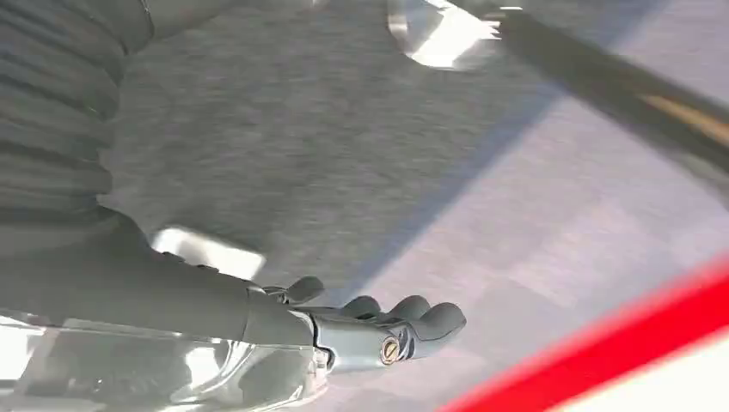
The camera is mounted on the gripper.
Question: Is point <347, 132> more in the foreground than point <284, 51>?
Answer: No.

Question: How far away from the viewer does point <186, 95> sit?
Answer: Roughly 85.2 centimeters.

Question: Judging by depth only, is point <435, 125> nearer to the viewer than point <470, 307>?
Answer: Yes.

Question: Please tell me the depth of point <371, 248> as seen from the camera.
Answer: I'd say 118.3 centimeters.

